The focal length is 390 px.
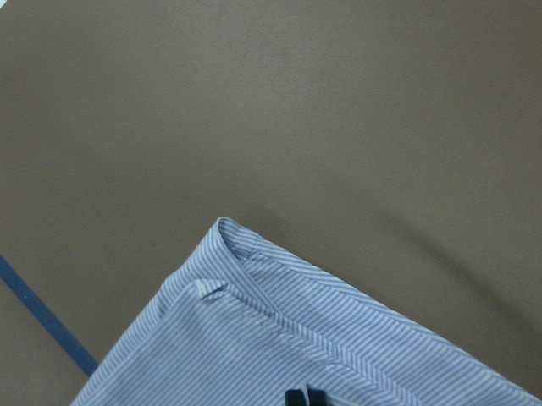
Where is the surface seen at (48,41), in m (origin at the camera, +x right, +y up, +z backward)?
(-0.147, 0.105, -0.256)

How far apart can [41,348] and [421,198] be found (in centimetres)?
23.2

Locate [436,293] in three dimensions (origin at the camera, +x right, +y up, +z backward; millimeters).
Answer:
(80, -45, -191)

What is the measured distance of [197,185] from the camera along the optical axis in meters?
0.224

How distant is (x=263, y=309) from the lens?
7.59 inches

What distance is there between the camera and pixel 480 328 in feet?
0.610

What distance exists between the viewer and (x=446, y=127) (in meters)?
0.197

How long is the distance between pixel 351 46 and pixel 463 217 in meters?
0.108

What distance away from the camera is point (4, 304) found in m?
0.241

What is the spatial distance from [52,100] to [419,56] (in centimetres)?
22.3

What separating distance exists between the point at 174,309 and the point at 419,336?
11.8 centimetres

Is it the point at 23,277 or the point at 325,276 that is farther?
the point at 23,277

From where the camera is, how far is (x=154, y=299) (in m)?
0.202

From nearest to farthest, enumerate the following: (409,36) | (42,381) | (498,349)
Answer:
(498,349), (409,36), (42,381)

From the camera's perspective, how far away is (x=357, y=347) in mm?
185

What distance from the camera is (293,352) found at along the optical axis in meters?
0.187

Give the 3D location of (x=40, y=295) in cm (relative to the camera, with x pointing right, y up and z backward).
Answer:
(-14.1, -5.7, -23.7)

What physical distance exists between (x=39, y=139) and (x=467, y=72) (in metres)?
0.253

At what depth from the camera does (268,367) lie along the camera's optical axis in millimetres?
189

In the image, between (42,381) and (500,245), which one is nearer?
(500,245)

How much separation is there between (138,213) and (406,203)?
0.490ft

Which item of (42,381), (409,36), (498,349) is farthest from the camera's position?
(42,381)
